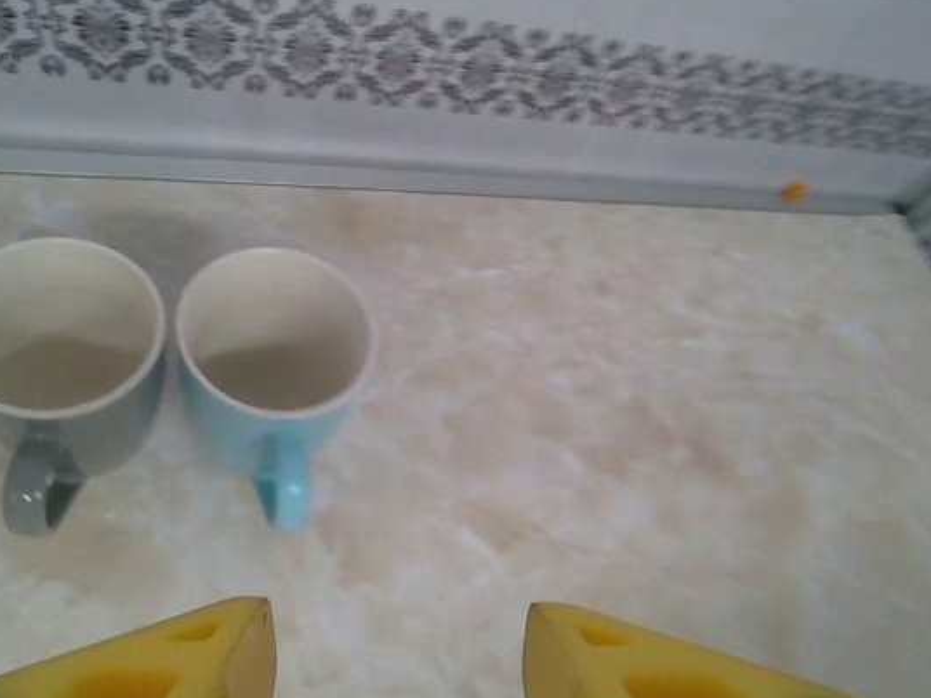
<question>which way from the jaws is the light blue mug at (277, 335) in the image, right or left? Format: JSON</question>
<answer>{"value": "left"}</answer>
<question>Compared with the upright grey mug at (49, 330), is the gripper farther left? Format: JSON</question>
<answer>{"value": false}</answer>
